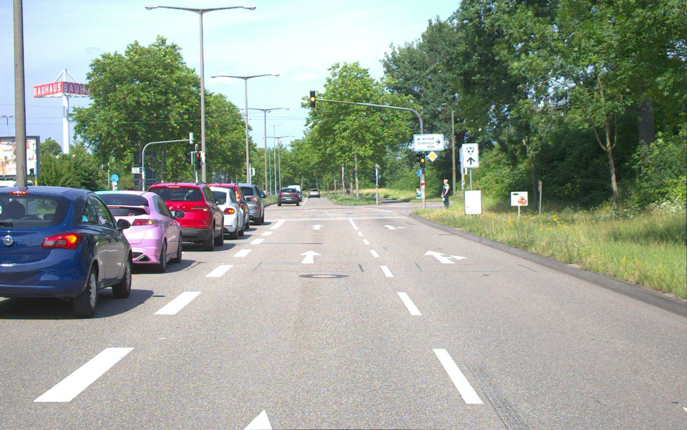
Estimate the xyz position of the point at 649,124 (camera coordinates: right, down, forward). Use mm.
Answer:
(13186, -3644, 52478)

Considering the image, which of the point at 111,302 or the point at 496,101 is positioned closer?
the point at 111,302

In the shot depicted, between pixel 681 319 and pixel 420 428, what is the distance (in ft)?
23.7

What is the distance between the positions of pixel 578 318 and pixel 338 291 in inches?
176

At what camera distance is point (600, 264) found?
66.4 feet

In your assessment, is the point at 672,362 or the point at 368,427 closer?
the point at 368,427

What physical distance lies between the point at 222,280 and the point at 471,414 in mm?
11615

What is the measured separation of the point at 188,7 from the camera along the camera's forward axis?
2333 inches

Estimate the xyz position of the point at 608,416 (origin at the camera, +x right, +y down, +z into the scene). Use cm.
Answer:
(178, 136, 815)

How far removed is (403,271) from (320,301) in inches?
236

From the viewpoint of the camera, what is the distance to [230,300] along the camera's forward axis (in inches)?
637

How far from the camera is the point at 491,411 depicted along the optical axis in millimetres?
8355

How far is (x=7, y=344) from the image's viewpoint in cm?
1160

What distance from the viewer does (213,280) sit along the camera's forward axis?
19532 millimetres

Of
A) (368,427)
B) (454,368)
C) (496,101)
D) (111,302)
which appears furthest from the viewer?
(496,101)

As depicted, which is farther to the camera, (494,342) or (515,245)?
(515,245)

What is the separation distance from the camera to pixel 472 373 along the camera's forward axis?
398 inches

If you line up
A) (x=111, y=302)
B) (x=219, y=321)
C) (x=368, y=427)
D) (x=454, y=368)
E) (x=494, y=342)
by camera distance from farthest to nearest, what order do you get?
(x=111, y=302), (x=219, y=321), (x=494, y=342), (x=454, y=368), (x=368, y=427)

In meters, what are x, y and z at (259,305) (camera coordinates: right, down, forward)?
(-1.04, 1.19, 15.49)

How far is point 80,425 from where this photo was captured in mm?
7822

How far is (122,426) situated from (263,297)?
889 cm

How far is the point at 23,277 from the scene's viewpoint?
13389 millimetres

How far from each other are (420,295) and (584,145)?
40724 millimetres
